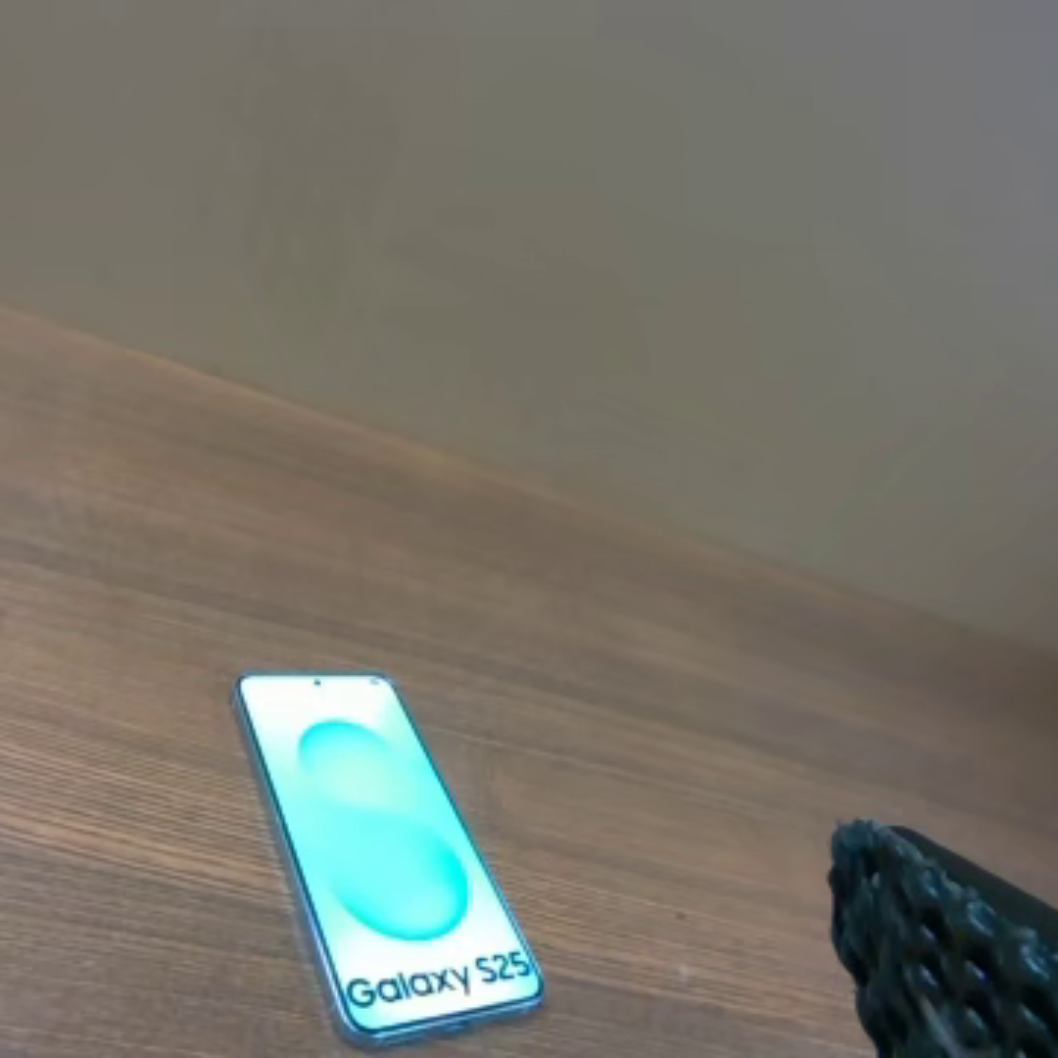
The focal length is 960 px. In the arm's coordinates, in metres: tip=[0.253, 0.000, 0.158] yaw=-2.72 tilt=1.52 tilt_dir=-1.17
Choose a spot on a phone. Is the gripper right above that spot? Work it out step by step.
Phone: pixel (424, 956)
Spot straight below the gripper: below the image
Error right in the image ≈ 0.069 m
Error up in the image ≈ 0.124 m
Image right, in the arm's axes = (cos(yaw), sin(yaw)) = (cos(-2.72), sin(-2.72)) = (-0.912, -0.409)
Image up, in the arm's axes = (-sin(yaw), cos(yaw)) = (0.409, -0.912)
Move = error right × image right + error up × image up = 0.069 × (-0.912, -0.409) + 0.124 × (0.409, -0.912) = (-0.012, -0.141) m
Goal = tip + move = (0.253, 0.000) + (-0.012, -0.141) = (0.241, -0.141) m
Length of the move = √((-0.012)² + (-0.141)²) = 0.142 m
Lined up (within 0.02 m)? 0.142 ≥ 0.02, so no
